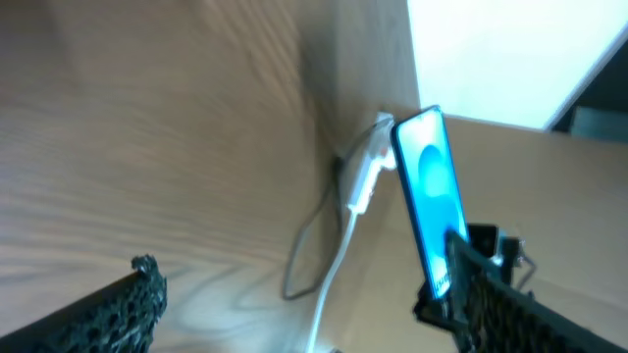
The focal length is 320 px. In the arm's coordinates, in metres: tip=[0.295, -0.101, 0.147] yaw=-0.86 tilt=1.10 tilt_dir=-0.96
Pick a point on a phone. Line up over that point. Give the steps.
Phone: pixel (419, 140)
Going straight down, the gripper lands at: (31, 168)
Gap right in the image: about 0.197 m
Gap up in the image: about -0.031 m (measured in the arm's xy plane; from this camera angle, the point appears above the landing spot)
Image right, in the arm's axes = (cos(yaw), sin(yaw)) = (cos(-0.86), sin(-0.86)) = (0.652, -0.758)
Image up, in the arm's axes = (-sin(yaw), cos(yaw)) = (0.758, 0.652)
Move = gap right * image right + gap up * image up = 0.197 * (0.652, -0.758) + (-0.031) * (0.758, 0.652) = (0.105, -0.170) m
New position = tip + move = (0.295, -0.101) + (0.105, -0.170) = (0.400, -0.271) m
Distance to move = sqrt(0.105^2 + (-0.170)^2) = 0.200 m
Lined up to begin with (within 0.02 m)? 0.200 >= 0.02, so no
